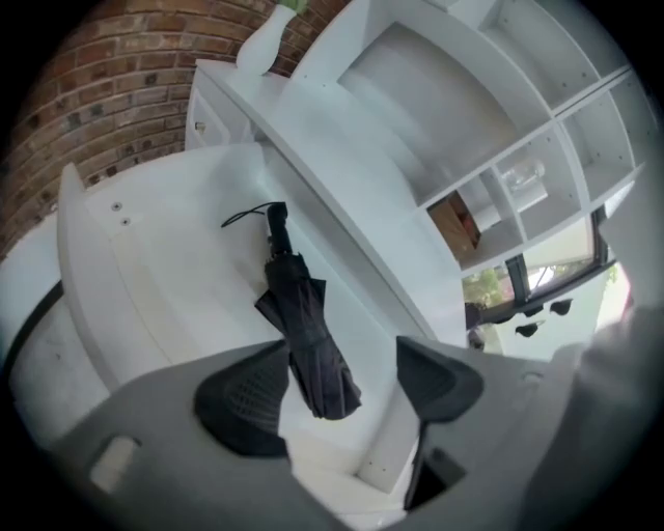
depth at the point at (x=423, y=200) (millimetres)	459
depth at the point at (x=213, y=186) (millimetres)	196
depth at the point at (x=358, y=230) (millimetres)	194
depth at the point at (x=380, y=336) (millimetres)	308
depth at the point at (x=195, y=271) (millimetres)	164
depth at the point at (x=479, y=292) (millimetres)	996
